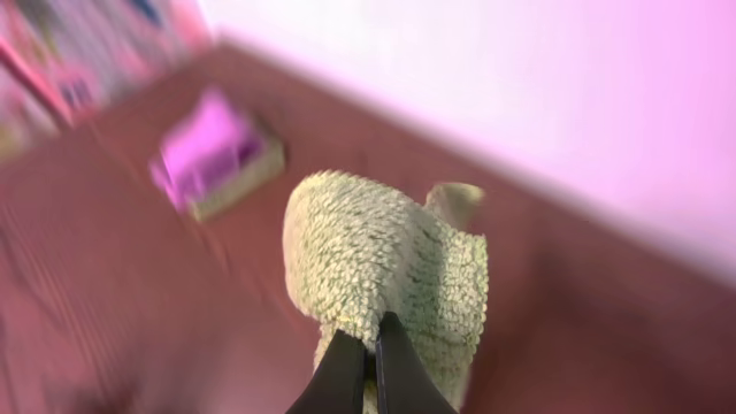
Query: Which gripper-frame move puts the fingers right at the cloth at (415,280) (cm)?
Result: 1.6 centimeters to the right / 0.0 centimeters up / 2.6 centimeters forward.
